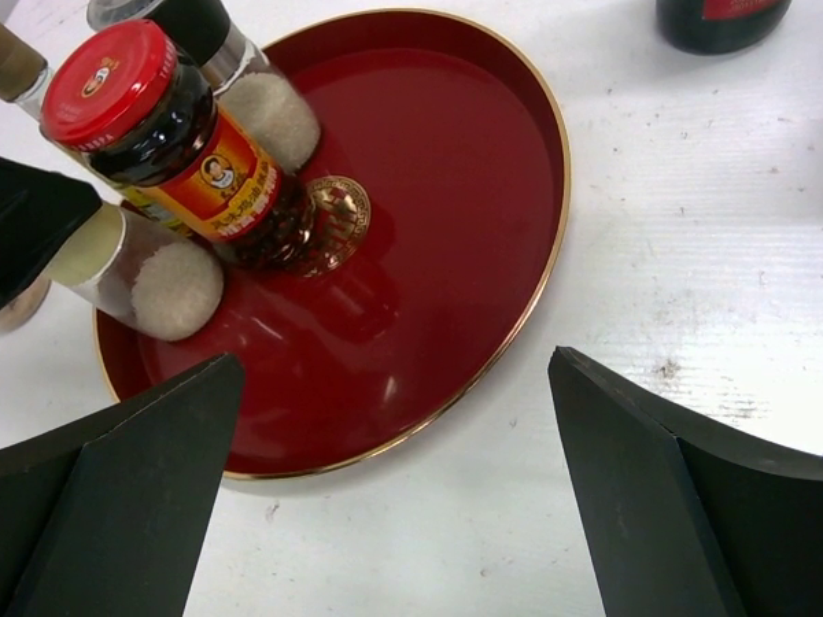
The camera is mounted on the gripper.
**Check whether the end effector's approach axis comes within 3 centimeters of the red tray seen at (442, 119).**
nope

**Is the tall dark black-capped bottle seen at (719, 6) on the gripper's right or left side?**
right

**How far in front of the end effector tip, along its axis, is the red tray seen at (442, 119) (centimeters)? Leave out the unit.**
21.0

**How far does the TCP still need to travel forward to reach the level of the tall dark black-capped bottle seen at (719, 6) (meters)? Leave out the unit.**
0.189

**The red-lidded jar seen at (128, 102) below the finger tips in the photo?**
nope

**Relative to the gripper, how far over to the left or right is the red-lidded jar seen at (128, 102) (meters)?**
left 0.106

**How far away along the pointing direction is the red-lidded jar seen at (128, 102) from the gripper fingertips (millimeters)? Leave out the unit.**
113

